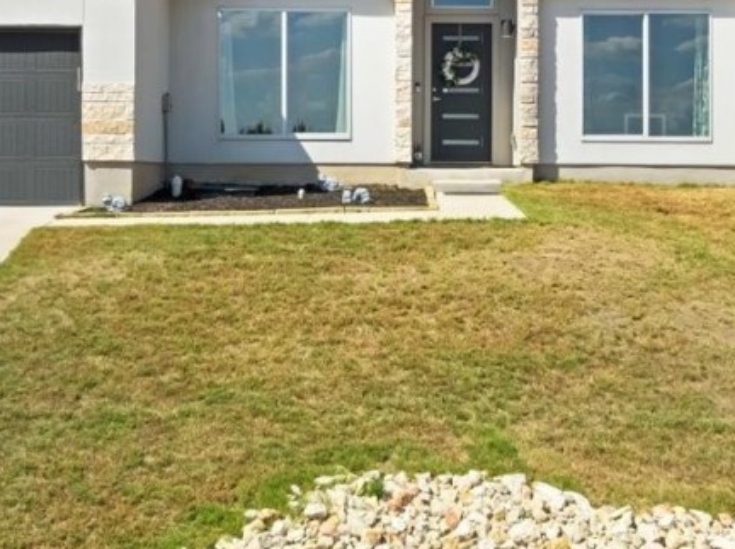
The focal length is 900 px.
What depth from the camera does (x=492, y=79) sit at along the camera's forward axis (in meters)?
14.1

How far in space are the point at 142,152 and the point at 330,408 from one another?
7.01m

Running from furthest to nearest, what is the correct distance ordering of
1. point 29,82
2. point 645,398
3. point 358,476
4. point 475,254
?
1. point 29,82
2. point 475,254
3. point 645,398
4. point 358,476

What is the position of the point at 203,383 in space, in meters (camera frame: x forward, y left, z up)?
(6.49, 1.15, -0.74)

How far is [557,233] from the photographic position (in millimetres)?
9751

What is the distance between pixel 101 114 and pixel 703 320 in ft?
25.9

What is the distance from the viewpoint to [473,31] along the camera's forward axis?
14.0m

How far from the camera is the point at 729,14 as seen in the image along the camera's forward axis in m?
13.2

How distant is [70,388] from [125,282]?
6.54 ft

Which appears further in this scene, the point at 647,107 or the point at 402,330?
the point at 647,107

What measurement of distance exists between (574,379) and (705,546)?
194cm

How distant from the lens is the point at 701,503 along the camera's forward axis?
5293 mm

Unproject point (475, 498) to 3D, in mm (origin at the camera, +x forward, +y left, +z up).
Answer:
(5248, -616, -1240)

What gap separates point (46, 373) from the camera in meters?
6.64

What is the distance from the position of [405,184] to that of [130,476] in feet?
27.7

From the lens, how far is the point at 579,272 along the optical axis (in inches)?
340

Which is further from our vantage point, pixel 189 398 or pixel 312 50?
pixel 312 50

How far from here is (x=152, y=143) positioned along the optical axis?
12551mm

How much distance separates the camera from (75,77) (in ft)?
38.6

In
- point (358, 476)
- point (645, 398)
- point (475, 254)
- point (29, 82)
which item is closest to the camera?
point (358, 476)

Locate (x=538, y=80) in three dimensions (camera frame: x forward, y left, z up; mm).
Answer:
(13216, -2585, 2943)

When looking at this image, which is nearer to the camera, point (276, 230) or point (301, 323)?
point (301, 323)

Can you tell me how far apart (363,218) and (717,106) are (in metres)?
6.34
